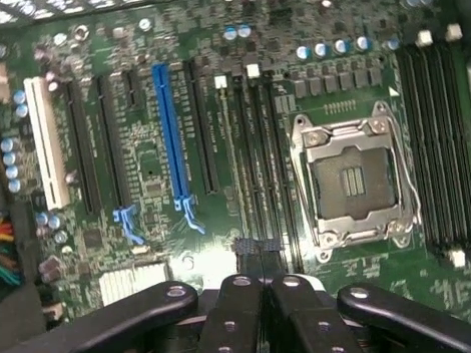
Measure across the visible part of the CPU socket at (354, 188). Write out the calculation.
Physical size ≈ 8.3 cm
Endpoints: (342, 123), (364, 241)
Size in pixels = √((364 − 342)² + (241 − 123)²) = 120 px
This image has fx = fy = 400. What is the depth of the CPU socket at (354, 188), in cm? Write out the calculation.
Depth = focal length × physical size / size in pixels = 400 × 8.3 / 120 = 27.7 cm
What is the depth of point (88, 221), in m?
0.273
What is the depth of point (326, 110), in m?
0.273
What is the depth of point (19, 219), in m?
0.253
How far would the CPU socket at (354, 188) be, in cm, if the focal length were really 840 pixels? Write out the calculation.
Depth = focal length × physical size / size in pixels = 840 × 8.3 / 120 = 58.1 cm
